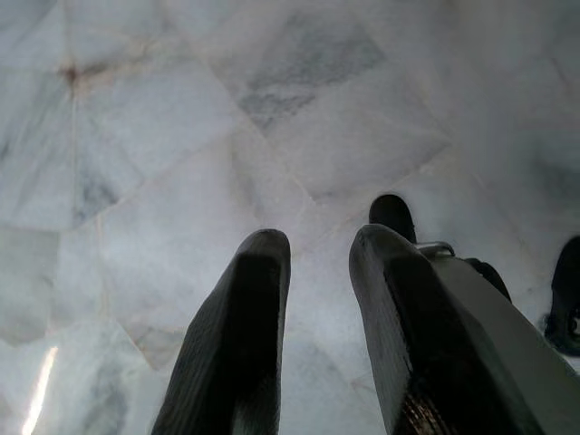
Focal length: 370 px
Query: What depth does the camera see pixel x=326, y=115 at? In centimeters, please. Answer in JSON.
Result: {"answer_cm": 65.5}
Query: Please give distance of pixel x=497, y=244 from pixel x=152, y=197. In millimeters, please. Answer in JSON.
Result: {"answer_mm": 639}
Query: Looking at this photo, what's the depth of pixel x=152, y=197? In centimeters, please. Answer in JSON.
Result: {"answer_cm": 72.6}
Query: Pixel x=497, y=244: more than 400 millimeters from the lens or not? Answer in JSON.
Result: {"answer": true}
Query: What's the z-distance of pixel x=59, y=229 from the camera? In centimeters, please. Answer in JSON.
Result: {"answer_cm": 77.7}
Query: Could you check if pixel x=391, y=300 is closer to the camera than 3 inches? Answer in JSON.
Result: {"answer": true}
